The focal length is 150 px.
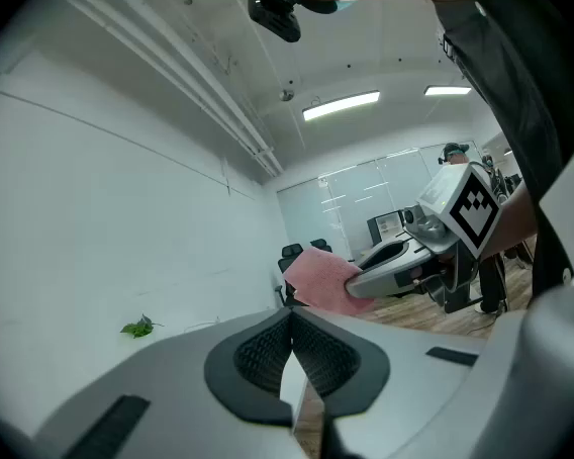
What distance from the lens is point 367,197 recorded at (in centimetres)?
269.1

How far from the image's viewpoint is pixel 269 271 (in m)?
2.418

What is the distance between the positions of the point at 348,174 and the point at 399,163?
1114 mm

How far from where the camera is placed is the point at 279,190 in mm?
3133

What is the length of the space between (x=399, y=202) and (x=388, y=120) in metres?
1.854

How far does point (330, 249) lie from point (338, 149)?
203.0 centimetres

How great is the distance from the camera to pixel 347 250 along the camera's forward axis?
2761 millimetres

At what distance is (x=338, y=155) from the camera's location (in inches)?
112.20

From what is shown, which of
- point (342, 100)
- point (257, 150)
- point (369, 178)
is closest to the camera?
point (342, 100)

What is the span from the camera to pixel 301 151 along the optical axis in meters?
3.042

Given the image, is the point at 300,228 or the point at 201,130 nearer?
the point at 201,130

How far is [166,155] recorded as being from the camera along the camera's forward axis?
110.7cm

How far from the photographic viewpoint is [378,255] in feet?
0.653

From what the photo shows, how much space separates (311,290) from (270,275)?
231.3 centimetres

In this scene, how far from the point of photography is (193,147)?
4.872ft

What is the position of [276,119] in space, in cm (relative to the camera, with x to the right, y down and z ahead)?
(-20.2, -211.0, 258.9)

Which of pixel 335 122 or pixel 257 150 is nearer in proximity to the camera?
pixel 257 150

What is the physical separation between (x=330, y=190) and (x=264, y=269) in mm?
1924

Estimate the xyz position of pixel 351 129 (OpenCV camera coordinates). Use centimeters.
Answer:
(134.6, -211.5, 278.5)

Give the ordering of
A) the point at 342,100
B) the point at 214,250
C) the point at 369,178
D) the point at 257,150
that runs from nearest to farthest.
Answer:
the point at 214,250, the point at 342,100, the point at 257,150, the point at 369,178

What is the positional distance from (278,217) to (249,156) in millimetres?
1458

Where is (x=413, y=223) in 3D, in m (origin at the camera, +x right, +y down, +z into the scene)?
(0.160, -0.008, 0.160)

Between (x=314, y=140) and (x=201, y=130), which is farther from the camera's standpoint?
(x=314, y=140)
